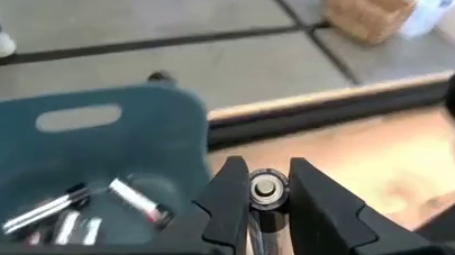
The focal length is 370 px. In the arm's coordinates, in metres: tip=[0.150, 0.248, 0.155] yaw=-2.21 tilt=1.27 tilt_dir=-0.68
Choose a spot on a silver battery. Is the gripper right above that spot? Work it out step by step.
Silver battery: at (265, 217)
Spot straight below the gripper: (269, 176)
Gap right in the image ~ -0.001 m
Gap up in the image ~ -0.013 m
Image right, in the arm's axes = (cos(yaw), sin(yaw)) = (cos(-2.21), sin(-2.21)) = (-0.597, -0.803)
Image up, in the arm's axes = (-sin(yaw), cos(yaw)) = (0.803, -0.597)
Move = gap right * image right + gap up * image up = -0.001 * (-0.597, -0.803) + (-0.013) * (0.803, -0.597) = (-0.010, 0.009) m
Target = tip + move = (0.150, 0.248) + (-0.010, 0.009) = (0.140, 0.257) m
Distance to move = sqrt((-0.010)**2 + 0.009**2) = 0.013 m
Lined up (within 0.02 m)? 0.013 < 0.02, so yes
